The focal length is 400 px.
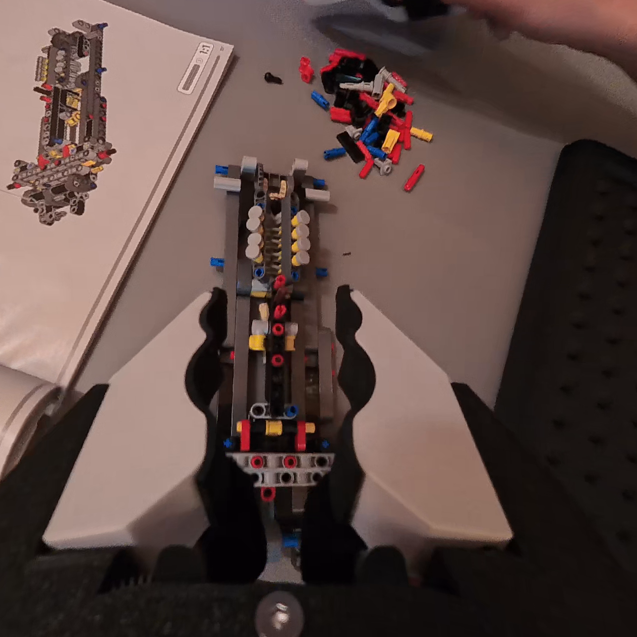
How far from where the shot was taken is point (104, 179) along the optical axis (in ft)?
0.786

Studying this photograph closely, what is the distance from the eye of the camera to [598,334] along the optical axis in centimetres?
26.0

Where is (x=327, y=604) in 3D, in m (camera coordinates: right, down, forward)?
(0.001, 0.037, 0.049)

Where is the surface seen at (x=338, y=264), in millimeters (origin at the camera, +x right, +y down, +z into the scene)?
(11, -33, 260)

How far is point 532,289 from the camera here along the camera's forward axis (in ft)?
0.909

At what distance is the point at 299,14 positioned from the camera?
0.323 m

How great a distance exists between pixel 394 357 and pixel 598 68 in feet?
1.354

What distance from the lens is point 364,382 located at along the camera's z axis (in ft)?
0.323

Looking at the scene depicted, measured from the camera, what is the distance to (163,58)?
0.278 meters

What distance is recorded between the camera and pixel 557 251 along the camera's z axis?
28.2 cm

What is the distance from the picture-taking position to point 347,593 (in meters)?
0.051

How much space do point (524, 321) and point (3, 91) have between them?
0.358 metres

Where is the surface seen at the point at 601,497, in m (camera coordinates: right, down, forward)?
(0.151, 0.098, 0.225)

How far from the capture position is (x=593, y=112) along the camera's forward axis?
35.7 centimetres
